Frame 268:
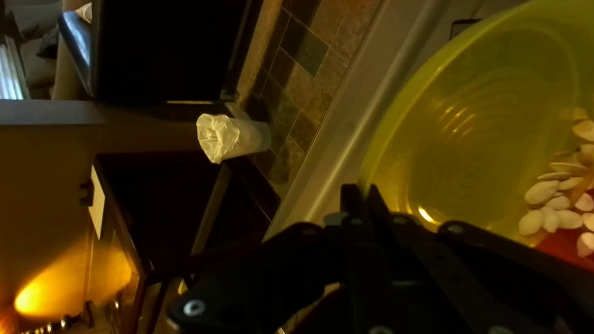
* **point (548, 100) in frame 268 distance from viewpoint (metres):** 0.19
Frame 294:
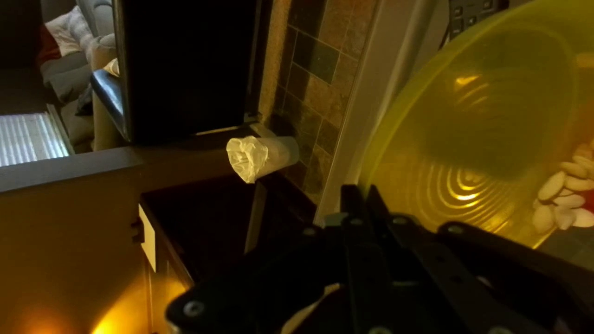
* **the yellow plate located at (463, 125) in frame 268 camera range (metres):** 0.19
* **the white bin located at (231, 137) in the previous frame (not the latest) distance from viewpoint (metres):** 1.65
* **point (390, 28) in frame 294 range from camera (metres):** 0.43
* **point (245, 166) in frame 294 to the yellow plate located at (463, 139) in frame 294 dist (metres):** 1.61
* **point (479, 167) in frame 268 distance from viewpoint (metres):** 0.21
